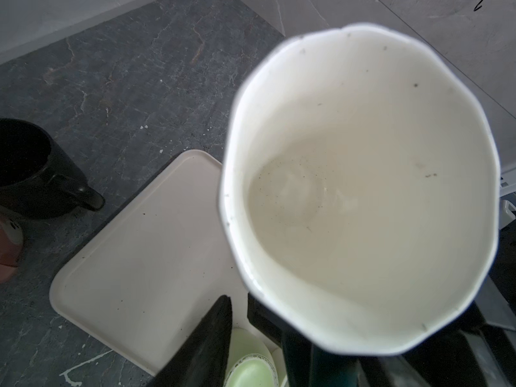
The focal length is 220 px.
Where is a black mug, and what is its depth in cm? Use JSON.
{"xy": [28, 178], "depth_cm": 22.6}
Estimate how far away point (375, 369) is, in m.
0.06
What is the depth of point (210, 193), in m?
0.38
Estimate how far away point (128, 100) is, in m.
0.39
